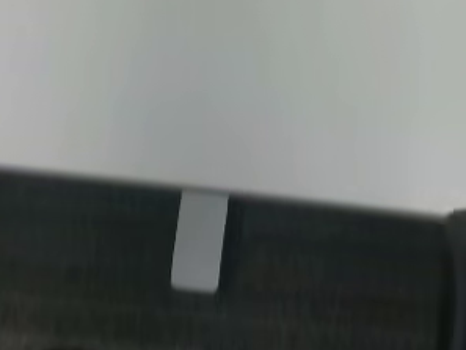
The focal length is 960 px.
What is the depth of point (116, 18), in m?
0.491
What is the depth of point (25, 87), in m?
0.483
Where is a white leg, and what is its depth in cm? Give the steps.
Position in the image: (201, 209)
Edges: (176, 239), (222, 245)
Size in pixels = sqrt((222 - 176)^2 + (245 - 239)^2) = 46 px
Actual size: about 5.6 cm
Depth = focal length * actual size / size in pixels = 960 * 5.6 / 46 = 116.9 cm
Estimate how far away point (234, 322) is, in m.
1.180
